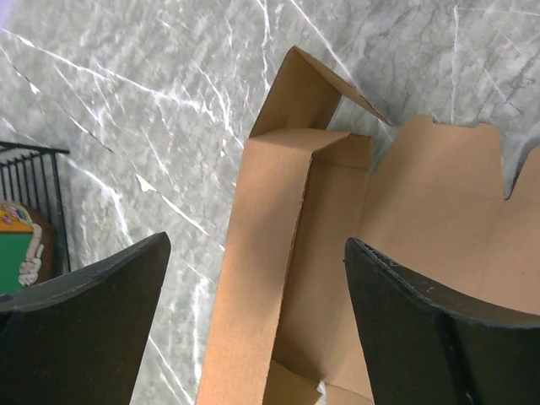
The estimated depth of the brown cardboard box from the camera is 11.0 inches.
